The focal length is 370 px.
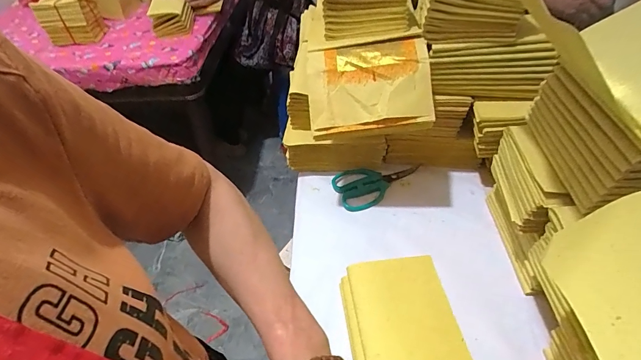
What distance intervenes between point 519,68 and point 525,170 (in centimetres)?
18.3

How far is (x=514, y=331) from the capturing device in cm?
42.7

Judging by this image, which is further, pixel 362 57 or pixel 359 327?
pixel 362 57

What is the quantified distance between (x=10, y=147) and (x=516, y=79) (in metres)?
0.558

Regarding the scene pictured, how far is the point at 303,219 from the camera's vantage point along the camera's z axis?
0.601 m

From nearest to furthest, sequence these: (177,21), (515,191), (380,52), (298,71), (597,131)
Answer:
(597,131) → (515,191) → (380,52) → (298,71) → (177,21)

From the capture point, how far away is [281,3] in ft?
4.974

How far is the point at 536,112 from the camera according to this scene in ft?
1.412

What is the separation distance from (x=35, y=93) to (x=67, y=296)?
108mm

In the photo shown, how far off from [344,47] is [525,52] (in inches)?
9.62

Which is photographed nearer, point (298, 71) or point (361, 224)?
point (361, 224)

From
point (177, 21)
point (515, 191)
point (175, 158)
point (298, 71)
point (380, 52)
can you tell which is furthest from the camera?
point (177, 21)

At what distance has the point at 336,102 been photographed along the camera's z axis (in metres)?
0.491

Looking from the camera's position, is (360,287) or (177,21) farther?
(177,21)

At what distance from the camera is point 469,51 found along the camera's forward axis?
1.663 ft

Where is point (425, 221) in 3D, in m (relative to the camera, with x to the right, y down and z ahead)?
(0.161, 0.063, 0.561)

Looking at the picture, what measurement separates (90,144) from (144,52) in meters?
1.175

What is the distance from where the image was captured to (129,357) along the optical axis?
0.168 metres

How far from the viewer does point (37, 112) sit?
0.190 m

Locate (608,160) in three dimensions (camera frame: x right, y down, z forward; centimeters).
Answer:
(25.8, -1.8, 32.7)

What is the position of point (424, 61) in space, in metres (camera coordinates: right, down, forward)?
(0.135, -0.154, 0.475)

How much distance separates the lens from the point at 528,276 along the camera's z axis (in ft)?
1.493

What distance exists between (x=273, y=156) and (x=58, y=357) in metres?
2.023
